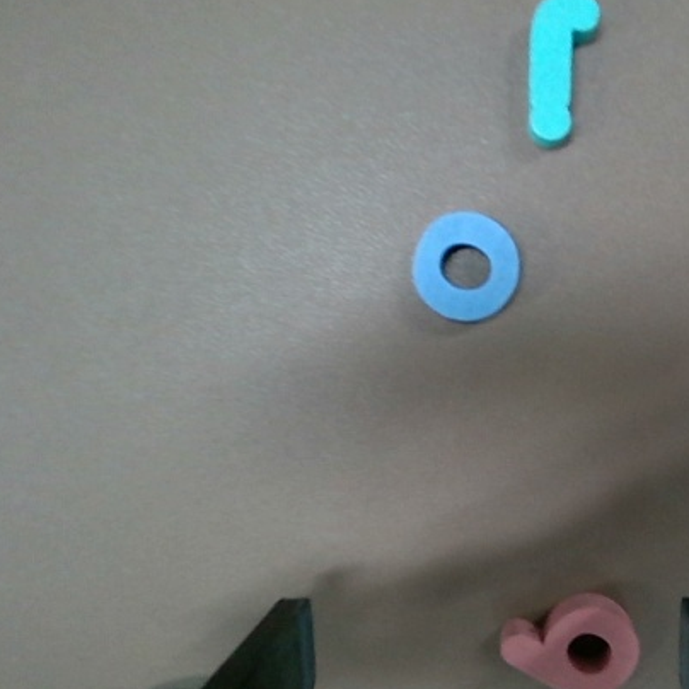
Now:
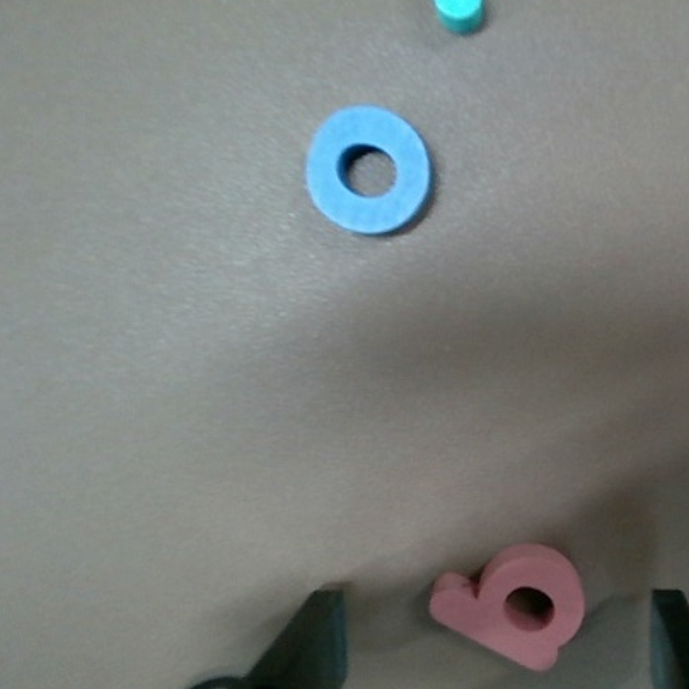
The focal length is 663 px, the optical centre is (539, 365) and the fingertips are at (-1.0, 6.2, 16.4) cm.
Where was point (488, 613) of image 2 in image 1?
[553, 657]
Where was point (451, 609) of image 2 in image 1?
[519, 653]
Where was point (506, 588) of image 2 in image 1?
[569, 635]
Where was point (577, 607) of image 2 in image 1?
[632, 653]
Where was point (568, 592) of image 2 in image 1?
[624, 639]
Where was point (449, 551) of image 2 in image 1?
[517, 599]
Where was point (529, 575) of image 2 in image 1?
[590, 623]
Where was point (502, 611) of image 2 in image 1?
[565, 656]
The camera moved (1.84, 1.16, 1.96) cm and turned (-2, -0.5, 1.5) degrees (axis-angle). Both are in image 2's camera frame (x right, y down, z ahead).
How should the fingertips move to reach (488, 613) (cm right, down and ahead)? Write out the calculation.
Match in image 1: (553, 657)
Lens distortion: small
Corrected for the turn = (553, 657) rotated by (2, 0.5, -1.5) degrees = (566, 629)
Disparity in x = 566 - 488 = 78 px
Pixels from centre = 566 - 539 = 27 px
Depth = (focal length * move right - pixels from centre * move ahead) / disparity = (663 * 1.84 - 27 * 1.96) / 78 = (1219.92 - 52.92) / 78 = 1167 / 78 = 15.0 cm
Right of the camera = (x - centre x) * depth / focal length = (488 - 539) * 15.0 / 663 = -1.2 cm
Down from the camera = (y - centre y) * depth / focal length = (613 - 365) * 15.0 / 663 = 5.6 cm
Offset = (right, down, depth) - fingertips = (-1.2, 5.6, 15.0) - (-1.0, 6.2, 16.4) = (-0.2, -0.6, -1.4) cm
Would the fingertips close on that exact spot? yes
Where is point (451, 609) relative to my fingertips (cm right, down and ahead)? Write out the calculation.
Match in image 1: (519, 653)
Lens distortion: small
Corrected for the turn = (519, 653) rotated by (2, 0.5, -1.5) degrees = (532, 626)
Disparity in x = 532 - 451 = 81 px
Pixels from centre = 532 - 539 = -7 px
Depth = (focal length * move right - pixels from centre * move ahead) / disparity = (663 * 1.84 - (-7) * 1.96) / 81 = (1219.92 - (-13.72)) / 81 = 1233.64 / 81 = 15.2 cm
Right of the camera = (x - centre x) * depth / focal length = (451 - 539) * 15.2 / 663 = -2.0 cm
Down from the camera = (y - centre y) * depth / focal length = (609 - 365) * 15.2 / 663 = 5.6 cm
Offset = (right, down, depth) - fingertips = (-2.0, 5.6, 15.2) - (-1.0, 6.2, 16.4) = (-1.0, -0.6, -1.2) cm
Would the fingertips close on that exact spot? yes
